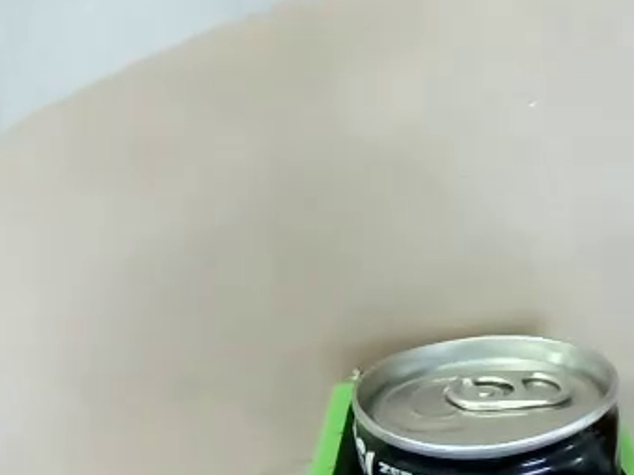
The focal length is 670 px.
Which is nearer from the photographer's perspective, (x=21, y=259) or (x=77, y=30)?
(x=21, y=259)

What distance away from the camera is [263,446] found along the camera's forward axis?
143 mm

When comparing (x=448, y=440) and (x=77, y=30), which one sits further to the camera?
(x=77, y=30)

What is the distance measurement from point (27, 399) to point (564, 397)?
118 millimetres

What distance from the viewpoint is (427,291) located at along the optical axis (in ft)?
0.442

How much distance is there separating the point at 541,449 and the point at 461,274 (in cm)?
4.1

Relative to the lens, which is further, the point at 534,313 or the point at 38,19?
the point at 38,19

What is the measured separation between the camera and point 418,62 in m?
0.127

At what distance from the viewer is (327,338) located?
13.8 cm

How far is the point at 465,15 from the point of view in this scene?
12.5 cm

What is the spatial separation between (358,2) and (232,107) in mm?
32

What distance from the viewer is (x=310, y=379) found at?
0.459ft

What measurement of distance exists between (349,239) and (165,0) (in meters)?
0.760

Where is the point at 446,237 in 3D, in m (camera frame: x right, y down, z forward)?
(0.026, 0.000, 0.133)

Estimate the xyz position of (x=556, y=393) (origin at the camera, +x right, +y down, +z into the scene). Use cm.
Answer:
(4.5, 3.0, 11.9)

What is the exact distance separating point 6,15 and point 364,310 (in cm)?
86.5

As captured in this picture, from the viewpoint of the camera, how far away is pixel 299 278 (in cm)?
13.7

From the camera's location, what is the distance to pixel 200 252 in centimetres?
13.8

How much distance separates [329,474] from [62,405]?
0.067m

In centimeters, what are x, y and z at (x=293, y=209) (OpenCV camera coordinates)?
(-0.5, -0.6, 13.5)

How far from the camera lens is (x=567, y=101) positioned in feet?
0.413
